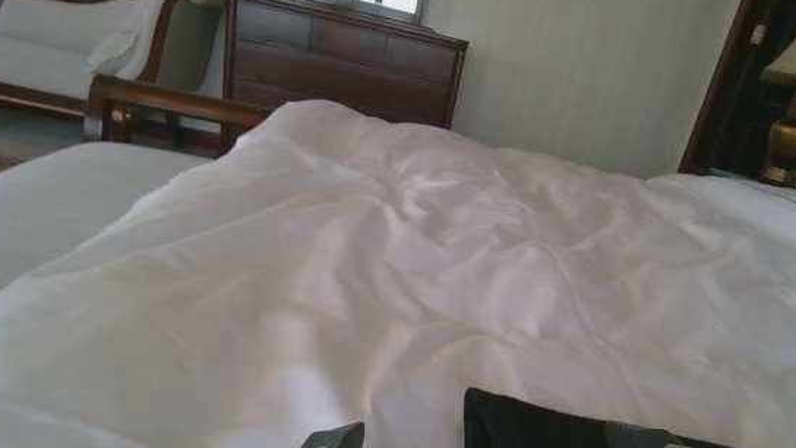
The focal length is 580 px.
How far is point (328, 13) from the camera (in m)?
2.71
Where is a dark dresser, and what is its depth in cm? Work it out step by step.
Pixel: (293, 50)
Edges: (226, 43), (459, 82)
Apparent size = √((459 - 226)² + (82 - 43)²) = 236 px
Actual size ≈ 112.6 cm
Distance from the camera = focal length · actual size / apparent size = 580 · 112.6 / 236 = 276.7 cm
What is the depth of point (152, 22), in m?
2.43
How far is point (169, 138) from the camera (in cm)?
323.3
